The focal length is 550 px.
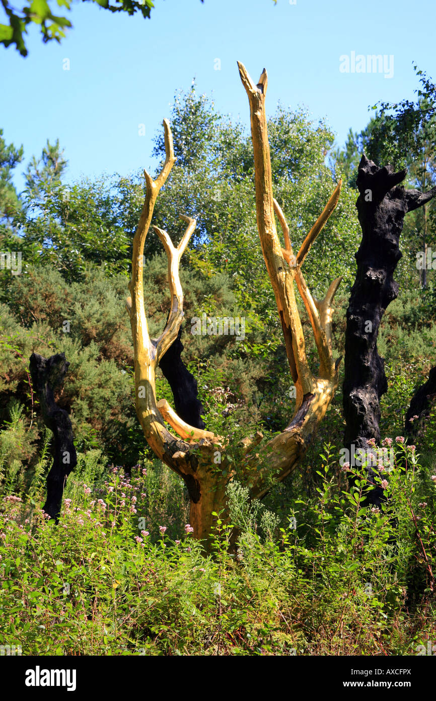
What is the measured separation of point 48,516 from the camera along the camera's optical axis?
14.5 feet

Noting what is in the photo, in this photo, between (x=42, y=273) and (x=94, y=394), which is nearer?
(x=94, y=394)

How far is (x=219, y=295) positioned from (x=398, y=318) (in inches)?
157

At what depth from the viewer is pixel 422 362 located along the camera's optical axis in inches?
334

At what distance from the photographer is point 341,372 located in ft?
28.3

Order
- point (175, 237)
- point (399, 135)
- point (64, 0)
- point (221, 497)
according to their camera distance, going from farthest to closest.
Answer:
point (175, 237), point (399, 135), point (221, 497), point (64, 0)

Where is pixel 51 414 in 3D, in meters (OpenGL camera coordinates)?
(-1.57, -0.60, -5.21)

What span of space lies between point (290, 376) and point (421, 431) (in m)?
3.28

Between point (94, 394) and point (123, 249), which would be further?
point (123, 249)

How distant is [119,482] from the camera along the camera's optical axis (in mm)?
6691

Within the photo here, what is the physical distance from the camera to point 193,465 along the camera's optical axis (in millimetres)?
4867

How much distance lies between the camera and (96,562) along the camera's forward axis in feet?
11.6

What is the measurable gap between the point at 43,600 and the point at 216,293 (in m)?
9.48

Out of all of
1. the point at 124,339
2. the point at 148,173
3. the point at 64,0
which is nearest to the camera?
the point at 64,0

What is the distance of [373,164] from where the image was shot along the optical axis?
5.47 meters

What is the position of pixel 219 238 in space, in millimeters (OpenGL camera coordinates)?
(34, 3038, -15016)

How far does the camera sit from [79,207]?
13148mm

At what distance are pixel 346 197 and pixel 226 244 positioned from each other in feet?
18.5

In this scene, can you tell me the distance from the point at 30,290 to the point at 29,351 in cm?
219

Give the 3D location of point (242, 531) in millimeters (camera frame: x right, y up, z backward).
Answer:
(171, -1265, -3869)

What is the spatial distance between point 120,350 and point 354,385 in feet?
18.6

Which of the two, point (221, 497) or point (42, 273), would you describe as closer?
point (221, 497)

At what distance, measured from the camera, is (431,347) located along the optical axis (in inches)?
398
